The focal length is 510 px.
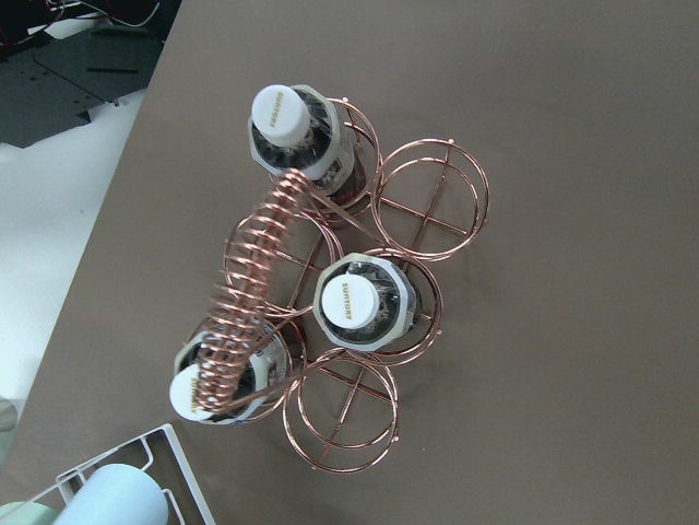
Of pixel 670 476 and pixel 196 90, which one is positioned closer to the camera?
pixel 670 476

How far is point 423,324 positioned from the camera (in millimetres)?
479

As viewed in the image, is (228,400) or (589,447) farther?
(589,447)

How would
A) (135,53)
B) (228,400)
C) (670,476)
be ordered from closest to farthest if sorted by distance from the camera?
(228,400)
(670,476)
(135,53)

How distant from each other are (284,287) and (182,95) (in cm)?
22.1

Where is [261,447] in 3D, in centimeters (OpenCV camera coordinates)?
(-8.6, 17.6, 49.2)

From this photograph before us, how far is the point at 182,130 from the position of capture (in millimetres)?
513

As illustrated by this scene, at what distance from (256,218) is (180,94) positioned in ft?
1.168

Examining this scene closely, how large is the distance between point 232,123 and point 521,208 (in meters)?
0.293

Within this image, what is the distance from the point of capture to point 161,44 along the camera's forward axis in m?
0.531

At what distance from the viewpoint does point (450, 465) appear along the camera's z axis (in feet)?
1.547

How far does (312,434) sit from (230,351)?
28.5 cm

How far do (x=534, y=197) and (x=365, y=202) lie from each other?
15.7cm

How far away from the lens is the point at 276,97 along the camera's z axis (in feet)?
0.956

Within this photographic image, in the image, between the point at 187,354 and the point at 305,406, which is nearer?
the point at 187,354

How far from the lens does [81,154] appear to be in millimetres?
637

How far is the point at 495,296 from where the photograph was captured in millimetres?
472

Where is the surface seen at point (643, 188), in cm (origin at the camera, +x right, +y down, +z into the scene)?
(26.6, -7.0, 46.0)

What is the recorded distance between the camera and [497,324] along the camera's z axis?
47.1 cm

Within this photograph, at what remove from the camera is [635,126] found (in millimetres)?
462

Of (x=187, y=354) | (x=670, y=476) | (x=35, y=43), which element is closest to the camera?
(x=187, y=354)

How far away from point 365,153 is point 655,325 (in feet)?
1.009

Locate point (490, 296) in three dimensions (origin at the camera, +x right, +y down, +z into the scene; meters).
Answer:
(0.131, 0.029, 0.472)
